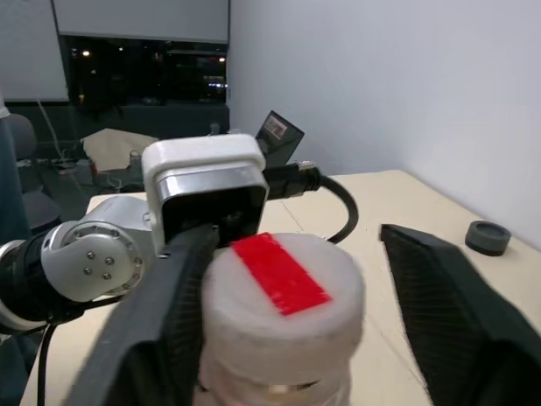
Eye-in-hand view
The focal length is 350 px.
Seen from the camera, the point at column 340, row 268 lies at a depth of 9.1 centimeters.
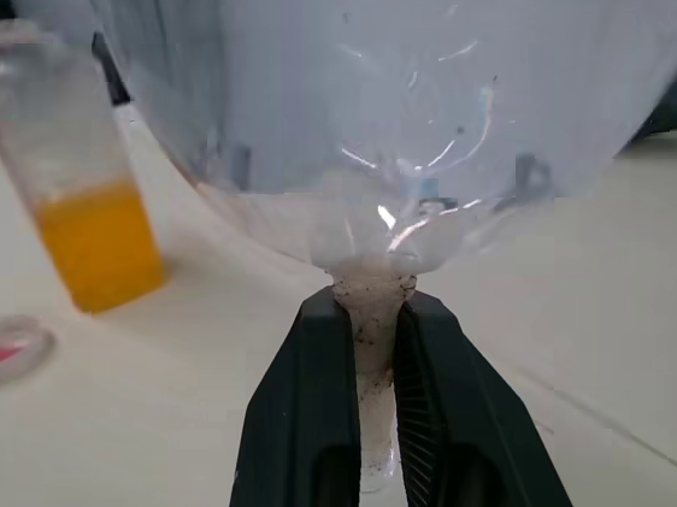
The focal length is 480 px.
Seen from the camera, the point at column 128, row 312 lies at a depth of 27.6 centimeters.
